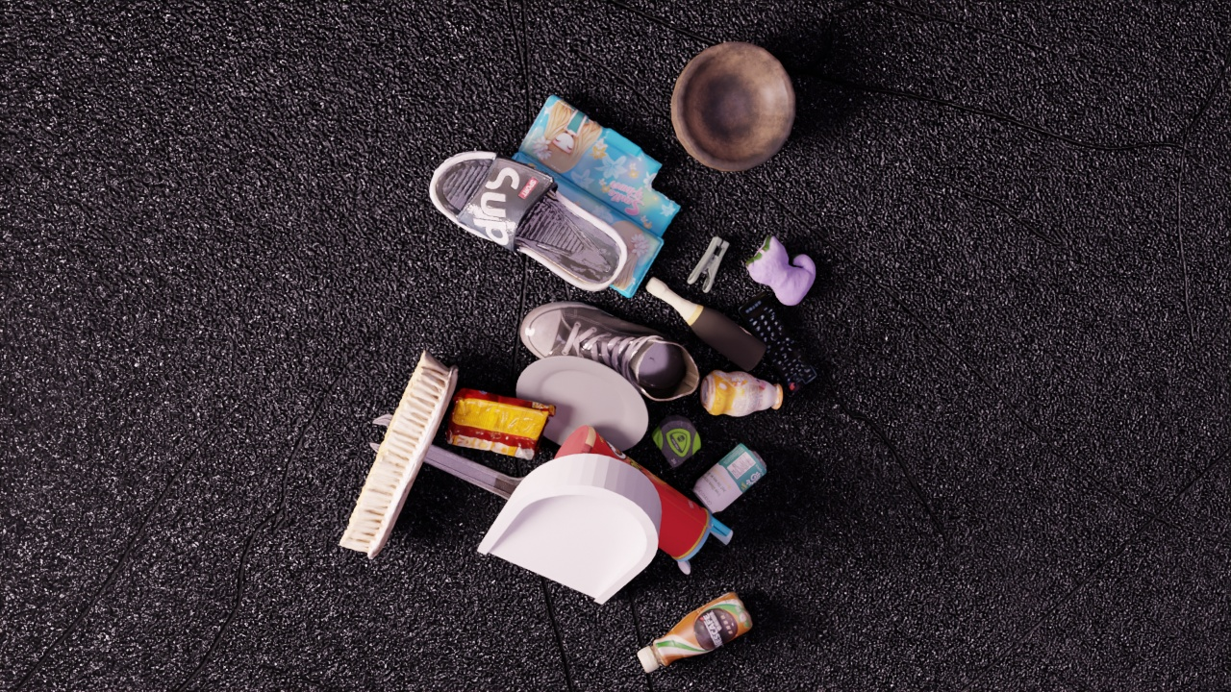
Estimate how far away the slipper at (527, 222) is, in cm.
110.0
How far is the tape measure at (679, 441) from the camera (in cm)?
122.7
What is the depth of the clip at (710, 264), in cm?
120.6
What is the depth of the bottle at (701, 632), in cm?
126.1
